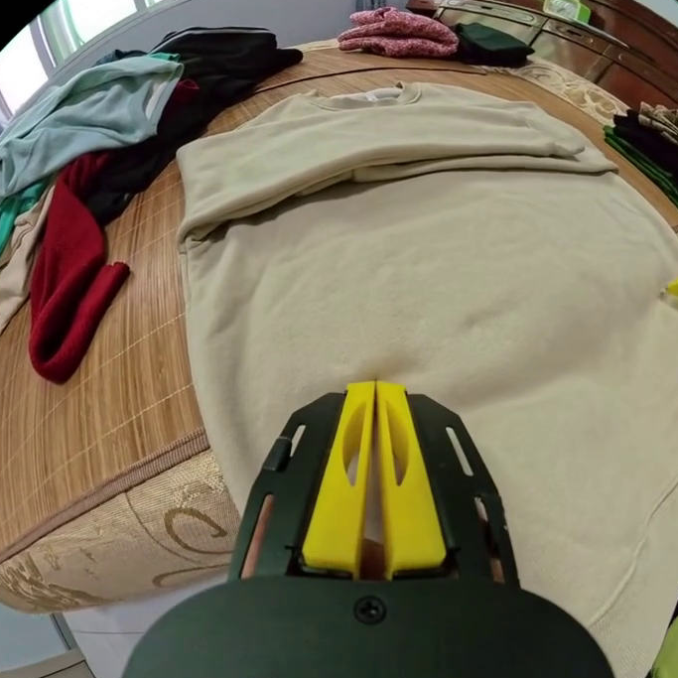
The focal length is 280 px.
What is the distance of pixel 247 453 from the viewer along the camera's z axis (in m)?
0.148

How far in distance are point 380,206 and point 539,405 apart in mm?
200

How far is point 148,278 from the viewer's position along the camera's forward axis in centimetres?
24.5

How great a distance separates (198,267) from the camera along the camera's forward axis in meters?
0.224

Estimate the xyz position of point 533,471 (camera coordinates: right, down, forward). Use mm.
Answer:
(114, 73, 125)

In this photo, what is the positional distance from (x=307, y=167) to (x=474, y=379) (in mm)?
216

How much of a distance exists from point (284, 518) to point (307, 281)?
0.538 feet

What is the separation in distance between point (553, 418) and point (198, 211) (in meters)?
0.321

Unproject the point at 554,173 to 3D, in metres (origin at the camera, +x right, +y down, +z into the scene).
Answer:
(0.257, -0.225, 0.257)

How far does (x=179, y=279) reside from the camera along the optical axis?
0.770 ft

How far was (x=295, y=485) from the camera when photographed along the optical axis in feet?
0.238

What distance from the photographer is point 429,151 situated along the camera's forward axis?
0.234 metres

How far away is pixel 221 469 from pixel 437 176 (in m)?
0.308

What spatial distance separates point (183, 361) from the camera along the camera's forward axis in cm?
19.2

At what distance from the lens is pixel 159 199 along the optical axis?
326 millimetres

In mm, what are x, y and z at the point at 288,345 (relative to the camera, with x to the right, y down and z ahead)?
(-32, 4, 178)

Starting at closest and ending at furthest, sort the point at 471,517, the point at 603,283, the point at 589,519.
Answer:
the point at 471,517, the point at 589,519, the point at 603,283

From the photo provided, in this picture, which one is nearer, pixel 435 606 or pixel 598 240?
pixel 435 606

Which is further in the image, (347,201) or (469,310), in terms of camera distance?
(347,201)

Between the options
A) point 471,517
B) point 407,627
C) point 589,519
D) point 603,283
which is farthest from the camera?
point 603,283

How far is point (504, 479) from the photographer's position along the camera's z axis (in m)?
0.126

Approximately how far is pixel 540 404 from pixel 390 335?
10.7 cm

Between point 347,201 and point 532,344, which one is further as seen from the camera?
point 347,201
